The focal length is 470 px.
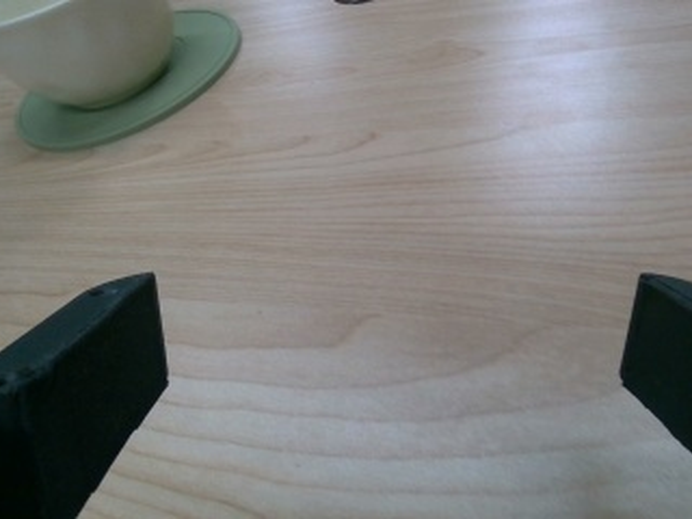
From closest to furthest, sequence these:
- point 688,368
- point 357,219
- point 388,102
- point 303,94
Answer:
1. point 688,368
2. point 357,219
3. point 388,102
4. point 303,94

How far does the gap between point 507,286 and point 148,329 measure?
111 mm

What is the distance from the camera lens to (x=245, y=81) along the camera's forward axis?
279 millimetres

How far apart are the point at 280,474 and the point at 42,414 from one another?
88mm

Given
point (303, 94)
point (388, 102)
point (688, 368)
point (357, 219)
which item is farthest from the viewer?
point (303, 94)

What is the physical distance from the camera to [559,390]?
13.0cm

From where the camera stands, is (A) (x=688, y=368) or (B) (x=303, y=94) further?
(B) (x=303, y=94)

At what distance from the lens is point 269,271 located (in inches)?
7.17

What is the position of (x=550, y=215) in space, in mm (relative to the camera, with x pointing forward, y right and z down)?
(166, 73, -16)

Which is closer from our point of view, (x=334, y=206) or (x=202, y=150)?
(x=334, y=206)

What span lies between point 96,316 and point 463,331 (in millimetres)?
107

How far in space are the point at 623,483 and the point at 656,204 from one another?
0.09 m

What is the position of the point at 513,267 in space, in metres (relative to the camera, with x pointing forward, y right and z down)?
(0.157, 0.056, 0.003)

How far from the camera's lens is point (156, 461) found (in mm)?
146

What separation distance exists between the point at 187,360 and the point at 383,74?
173mm

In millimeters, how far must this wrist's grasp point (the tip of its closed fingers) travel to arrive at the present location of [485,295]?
54

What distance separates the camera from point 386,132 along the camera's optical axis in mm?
216

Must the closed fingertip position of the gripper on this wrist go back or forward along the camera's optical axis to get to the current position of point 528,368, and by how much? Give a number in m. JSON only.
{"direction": "forward", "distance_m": 0.023}

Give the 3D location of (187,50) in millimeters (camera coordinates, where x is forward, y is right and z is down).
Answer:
(315, -106, -140)

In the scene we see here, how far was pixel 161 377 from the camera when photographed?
0.305ft

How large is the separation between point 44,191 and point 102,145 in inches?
1.58

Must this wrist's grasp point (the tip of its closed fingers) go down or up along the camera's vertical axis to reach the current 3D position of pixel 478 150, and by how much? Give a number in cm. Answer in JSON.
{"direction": "up", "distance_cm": 5.2}

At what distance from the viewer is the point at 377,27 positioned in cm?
28.1

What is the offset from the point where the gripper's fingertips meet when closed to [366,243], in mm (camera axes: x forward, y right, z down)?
(67, -3, -13)

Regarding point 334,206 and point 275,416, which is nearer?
point 275,416

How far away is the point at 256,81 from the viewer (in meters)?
0.28

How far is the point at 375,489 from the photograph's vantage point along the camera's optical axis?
0.13 metres
